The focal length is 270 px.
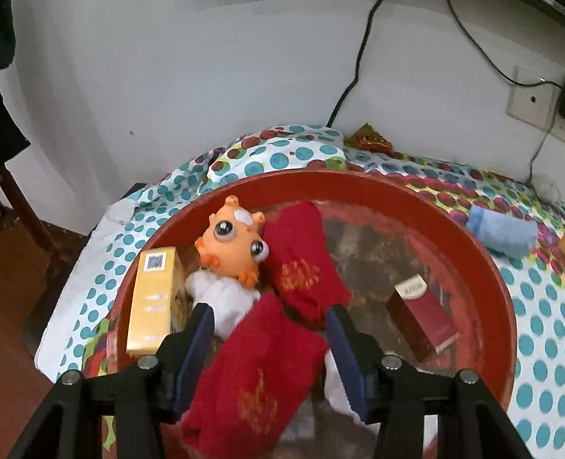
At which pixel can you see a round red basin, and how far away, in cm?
(492, 267), 19.2 cm

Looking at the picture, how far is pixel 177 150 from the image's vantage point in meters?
0.550

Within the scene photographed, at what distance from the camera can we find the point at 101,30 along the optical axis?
36.2 centimetres

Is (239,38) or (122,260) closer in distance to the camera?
(239,38)

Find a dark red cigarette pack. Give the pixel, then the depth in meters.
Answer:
(425,316), 0.177 meters

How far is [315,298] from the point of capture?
0.626ft

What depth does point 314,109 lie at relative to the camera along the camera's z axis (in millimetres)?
413

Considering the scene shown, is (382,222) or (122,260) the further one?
(122,260)

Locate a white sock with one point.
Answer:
(338, 391)

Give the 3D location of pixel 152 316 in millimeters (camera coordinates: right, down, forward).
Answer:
(-85, 57, 159)

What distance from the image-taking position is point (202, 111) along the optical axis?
46.6cm

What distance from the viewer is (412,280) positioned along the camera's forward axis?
0.201m

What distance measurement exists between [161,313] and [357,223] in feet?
0.710

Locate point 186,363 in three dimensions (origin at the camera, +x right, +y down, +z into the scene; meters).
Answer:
(-0.030, 0.042, 0.075)

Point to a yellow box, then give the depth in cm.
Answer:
[153,298], 16.9 cm

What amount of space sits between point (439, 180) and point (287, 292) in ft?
0.972

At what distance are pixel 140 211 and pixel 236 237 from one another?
0.450 metres

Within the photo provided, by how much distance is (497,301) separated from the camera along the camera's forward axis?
0.176m

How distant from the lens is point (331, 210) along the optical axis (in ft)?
1.010

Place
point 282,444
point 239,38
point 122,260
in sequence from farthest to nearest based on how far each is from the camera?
point 122,260 > point 239,38 > point 282,444

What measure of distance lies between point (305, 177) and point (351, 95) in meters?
0.186
